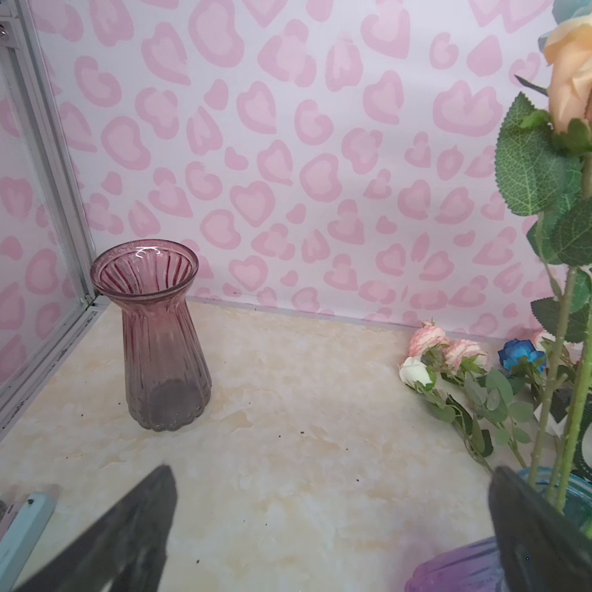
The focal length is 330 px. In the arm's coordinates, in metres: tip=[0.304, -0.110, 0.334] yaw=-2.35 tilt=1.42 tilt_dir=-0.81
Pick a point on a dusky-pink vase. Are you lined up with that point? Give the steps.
Dusky-pink vase: pixel (163, 333)
Spot straight below the gripper: below the image
Error right in the image ≈ -0.146 m
Error up in the image ≈ 0.226 m
Image right, in the arm's axes = (cos(yaw), sin(yaw)) = (cos(-2.35), sin(-2.35)) = (-0.703, -0.711)
Image up, in the arm's axes = (-sin(yaw), cos(yaw)) = (0.711, -0.703)
Move = error right × image right + error up × image up = -0.146 × (-0.703, -0.711) + 0.226 × (0.711, -0.703) = (0.263, -0.055) m
Goal = tip + move = (0.304, -0.110) + (0.263, -0.055) = (0.567, -0.165) m
Length of the move = √(0.263² + (-0.055)²) = 0.269 m
Lined up (within 0.02 m)? 0.269 ≥ 0.02, so no
